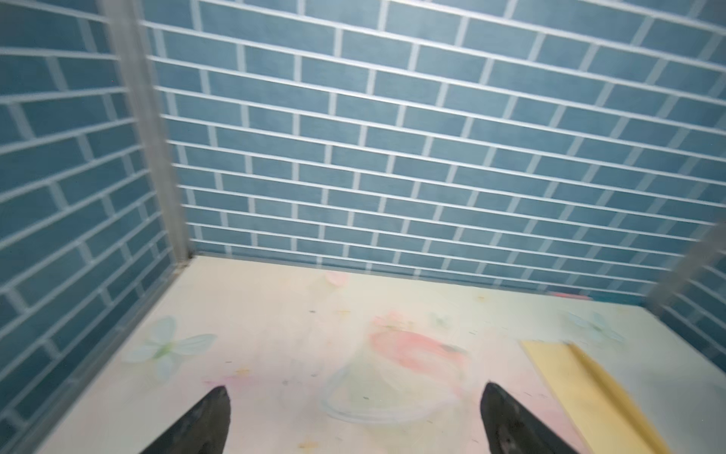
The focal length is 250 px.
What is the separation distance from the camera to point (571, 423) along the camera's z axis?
386mm

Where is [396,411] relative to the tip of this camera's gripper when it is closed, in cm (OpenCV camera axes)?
(6.2, 16.5, 26.7)

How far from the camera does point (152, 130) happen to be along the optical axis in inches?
17.74

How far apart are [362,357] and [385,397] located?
67 millimetres

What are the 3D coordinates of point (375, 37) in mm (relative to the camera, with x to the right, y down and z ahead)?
(36, -314, 406)

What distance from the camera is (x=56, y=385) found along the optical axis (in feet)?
1.113

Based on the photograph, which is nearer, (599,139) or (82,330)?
(82,330)

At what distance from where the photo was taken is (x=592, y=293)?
683 mm

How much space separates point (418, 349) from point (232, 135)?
0.502 metres

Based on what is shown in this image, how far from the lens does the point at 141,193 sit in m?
0.465

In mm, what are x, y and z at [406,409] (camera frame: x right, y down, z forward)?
(77, 216, 364)

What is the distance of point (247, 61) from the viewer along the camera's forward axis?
42.1cm

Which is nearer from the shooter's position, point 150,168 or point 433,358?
point 433,358

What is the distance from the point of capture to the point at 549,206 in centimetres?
55.2

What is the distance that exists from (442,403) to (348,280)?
0.926ft

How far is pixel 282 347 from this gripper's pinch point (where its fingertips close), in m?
0.354

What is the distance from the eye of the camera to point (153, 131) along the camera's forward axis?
45.1 cm

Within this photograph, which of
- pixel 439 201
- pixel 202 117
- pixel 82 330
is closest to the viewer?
pixel 82 330

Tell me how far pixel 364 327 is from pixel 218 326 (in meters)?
0.252

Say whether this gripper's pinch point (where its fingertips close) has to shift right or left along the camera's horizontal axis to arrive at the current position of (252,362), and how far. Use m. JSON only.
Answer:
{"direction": "left", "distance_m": 0.153}

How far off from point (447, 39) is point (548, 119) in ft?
0.764

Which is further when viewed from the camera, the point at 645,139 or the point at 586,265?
the point at 586,265

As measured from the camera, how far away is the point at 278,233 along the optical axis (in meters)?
0.588

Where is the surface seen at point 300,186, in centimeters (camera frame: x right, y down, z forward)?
(-11.1, -11.9, 53.2)

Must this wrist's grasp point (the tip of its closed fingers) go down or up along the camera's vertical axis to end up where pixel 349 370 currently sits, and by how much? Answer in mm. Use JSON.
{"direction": "down", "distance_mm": 128}

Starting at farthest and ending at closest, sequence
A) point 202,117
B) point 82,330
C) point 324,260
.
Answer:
point 324,260 > point 202,117 > point 82,330

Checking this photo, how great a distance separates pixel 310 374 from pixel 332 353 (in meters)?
0.049
